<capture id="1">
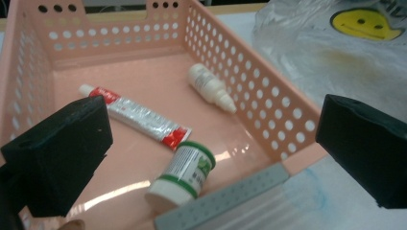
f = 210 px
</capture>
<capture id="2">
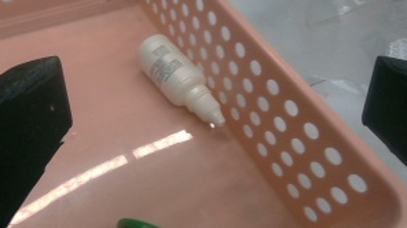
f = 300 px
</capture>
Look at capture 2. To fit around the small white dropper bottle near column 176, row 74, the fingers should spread 3 cm.
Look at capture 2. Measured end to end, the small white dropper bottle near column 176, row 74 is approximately 8 cm.
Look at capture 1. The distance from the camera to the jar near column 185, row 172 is 16 cm.
